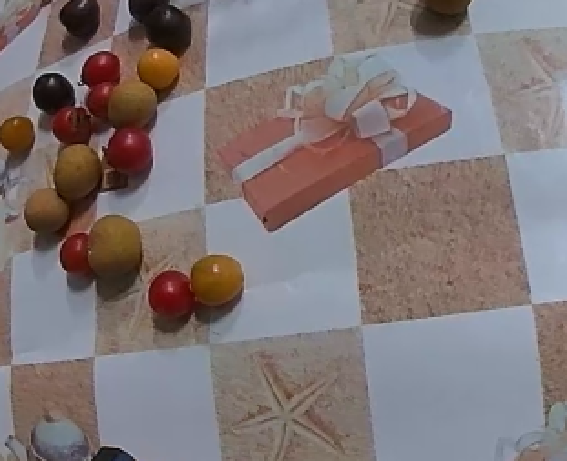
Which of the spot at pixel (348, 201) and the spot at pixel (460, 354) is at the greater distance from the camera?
Ranking the spot at pixel (348, 201) and the spot at pixel (460, 354) by depth, the farther comes out as the spot at pixel (348, 201).
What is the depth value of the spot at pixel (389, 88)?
The spot at pixel (389, 88) has a depth from the camera of 22.1 centimeters.
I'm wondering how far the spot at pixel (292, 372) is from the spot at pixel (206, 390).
Between the spot at pixel (206, 390) and the spot at pixel (292, 372), the distance is 4.0 centimeters.
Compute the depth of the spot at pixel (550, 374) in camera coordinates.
From where the picture was taken, the spot at pixel (550, 374) is about 16.7 centimeters away.
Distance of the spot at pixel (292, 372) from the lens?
The spot at pixel (292, 372) appears at a camera distance of 20.0 centimeters.
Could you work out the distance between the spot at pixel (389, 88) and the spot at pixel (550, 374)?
From the spot at pixel (389, 88) to the spot at pixel (550, 374) it is 13.9 centimeters.
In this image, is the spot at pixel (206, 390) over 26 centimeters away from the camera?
Nope.
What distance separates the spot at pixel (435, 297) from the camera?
The distance from the camera to the spot at pixel (435, 297) is 19.0 centimeters.
